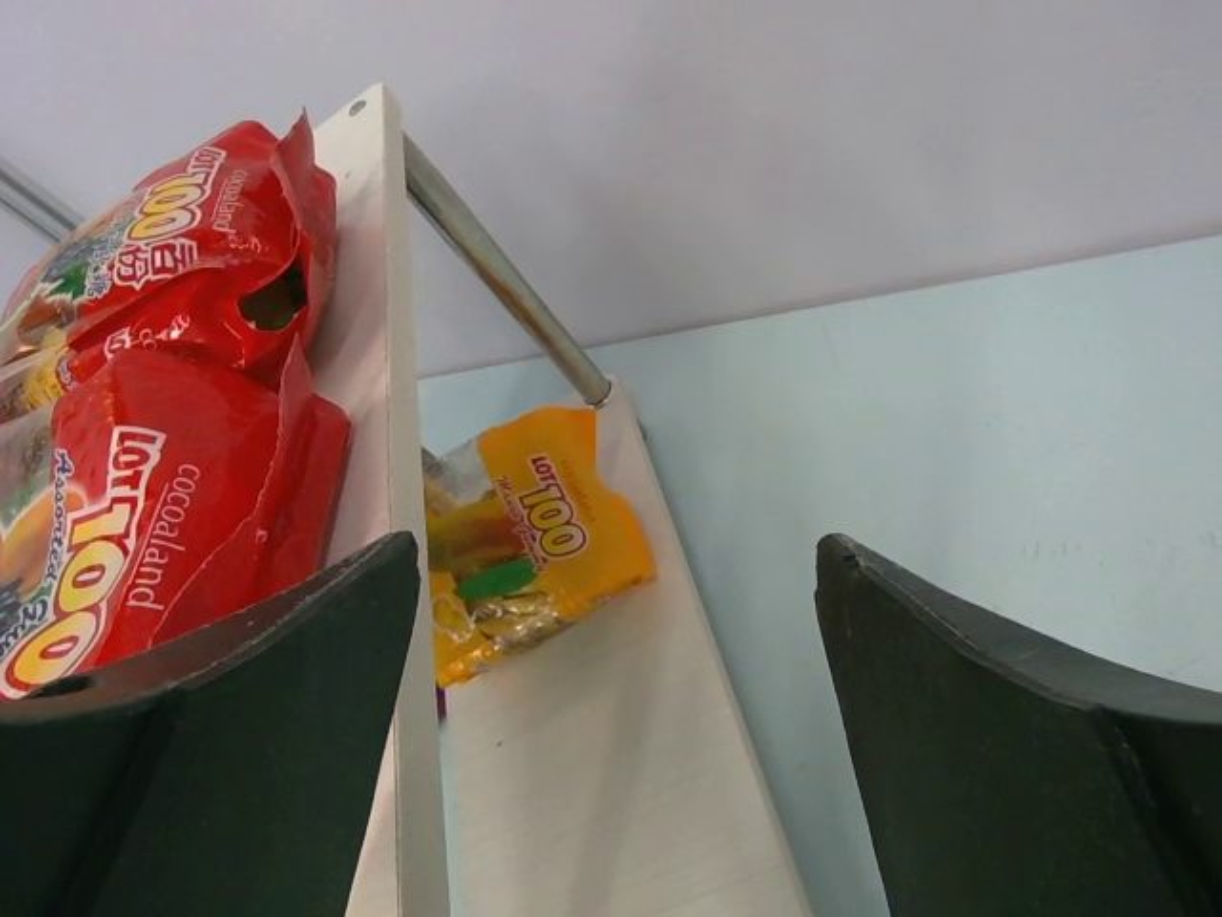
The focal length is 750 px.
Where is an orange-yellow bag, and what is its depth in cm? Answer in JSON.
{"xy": [531, 543], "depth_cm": 49.4}
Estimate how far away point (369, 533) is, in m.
0.211
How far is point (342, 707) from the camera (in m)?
0.109
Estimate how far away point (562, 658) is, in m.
0.514
